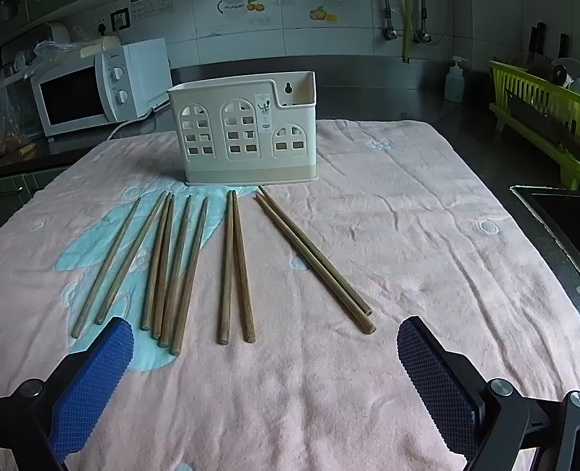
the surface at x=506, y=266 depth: 282 mm
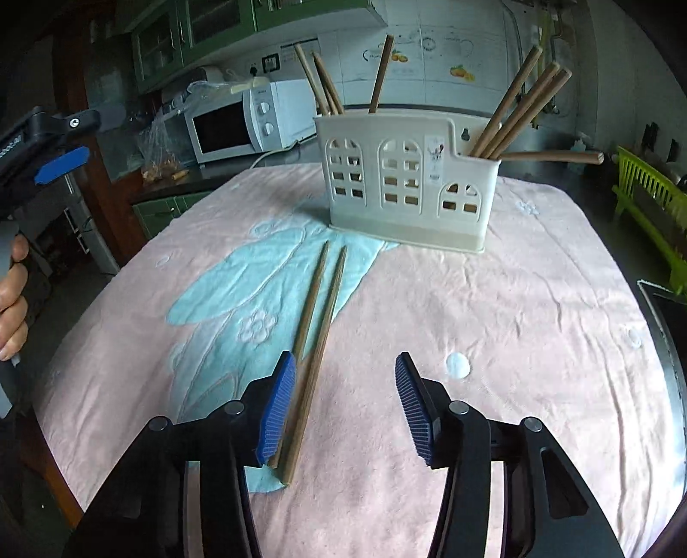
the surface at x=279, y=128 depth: 697 mm
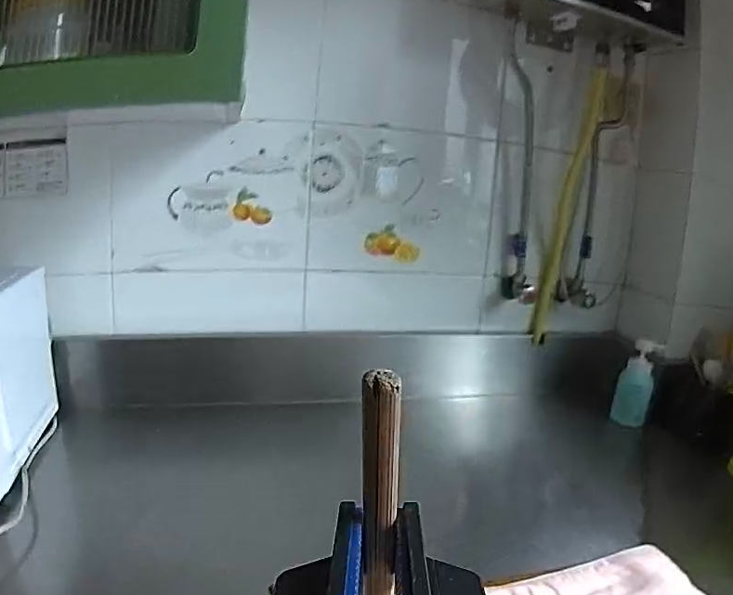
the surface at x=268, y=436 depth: 849 mm
